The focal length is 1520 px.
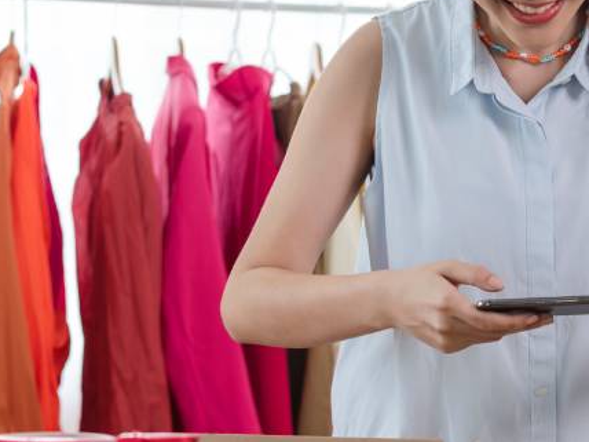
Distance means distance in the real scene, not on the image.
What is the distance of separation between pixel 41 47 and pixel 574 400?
7.47 feet

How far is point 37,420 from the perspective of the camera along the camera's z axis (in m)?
3.09

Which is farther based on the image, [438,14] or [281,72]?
[281,72]

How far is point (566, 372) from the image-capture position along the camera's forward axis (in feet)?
5.45

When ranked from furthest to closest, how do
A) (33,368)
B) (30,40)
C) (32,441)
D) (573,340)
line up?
(30,40), (33,368), (573,340), (32,441)

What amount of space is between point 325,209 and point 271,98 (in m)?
1.60

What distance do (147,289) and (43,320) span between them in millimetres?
216

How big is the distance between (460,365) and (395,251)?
16cm

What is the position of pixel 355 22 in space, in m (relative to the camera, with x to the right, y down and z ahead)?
(0.15, -0.47, 3.67)

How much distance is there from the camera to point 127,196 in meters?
3.11

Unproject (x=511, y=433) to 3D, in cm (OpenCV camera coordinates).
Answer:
(23, 23, 164)

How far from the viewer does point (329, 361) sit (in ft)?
10.5

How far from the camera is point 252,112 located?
3226 millimetres

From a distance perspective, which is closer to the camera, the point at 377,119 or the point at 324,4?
the point at 377,119

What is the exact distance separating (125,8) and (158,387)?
101cm

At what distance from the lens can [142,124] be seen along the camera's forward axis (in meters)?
3.53

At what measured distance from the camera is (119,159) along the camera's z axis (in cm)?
312

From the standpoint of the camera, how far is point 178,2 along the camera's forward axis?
3.38 meters

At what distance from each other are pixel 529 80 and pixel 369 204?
0.24 m

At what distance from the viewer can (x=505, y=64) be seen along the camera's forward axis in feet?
5.66

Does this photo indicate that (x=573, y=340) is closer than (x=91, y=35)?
Yes

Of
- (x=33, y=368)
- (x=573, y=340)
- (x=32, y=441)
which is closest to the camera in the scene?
(x=32, y=441)

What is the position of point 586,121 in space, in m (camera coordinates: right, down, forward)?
(0.33, -0.11, 1.70)
